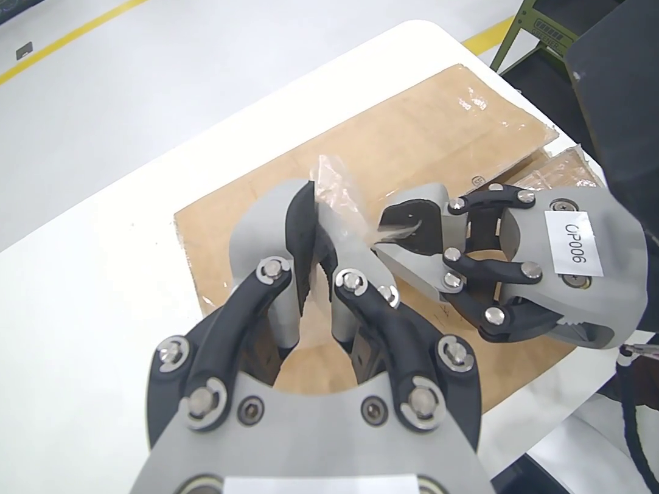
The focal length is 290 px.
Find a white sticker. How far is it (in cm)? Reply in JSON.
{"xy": [572, 240], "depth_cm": 13.1}
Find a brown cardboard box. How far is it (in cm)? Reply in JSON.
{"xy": [450, 130], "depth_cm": 25.7}
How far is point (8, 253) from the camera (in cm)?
43.9
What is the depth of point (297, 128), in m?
0.473
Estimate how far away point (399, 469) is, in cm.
5.1
